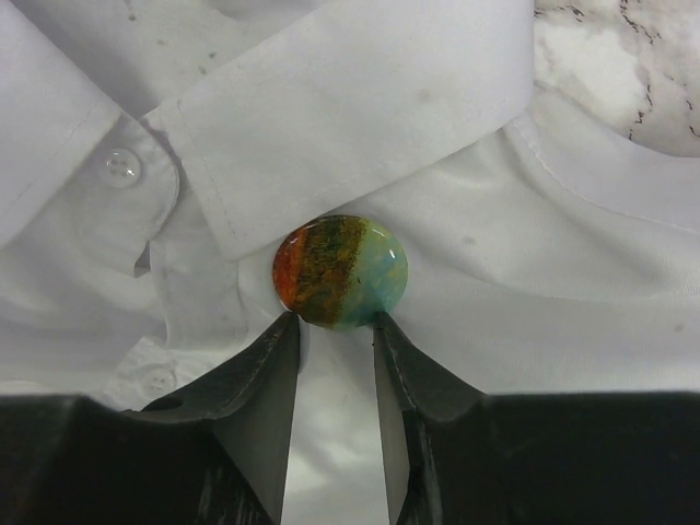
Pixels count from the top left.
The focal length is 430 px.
**If a perception system reported the top button seen at (120, 172)'s side relative to the gripper in the camera view without error, which side would it report, right or left?**
left

**To slide the top button seen at (120, 172) away from the centre of the photo, which side of it should you push on, left or right?**
right

**Where should a highlight box go to cover the garment seen at (545, 230), left or right?**
right

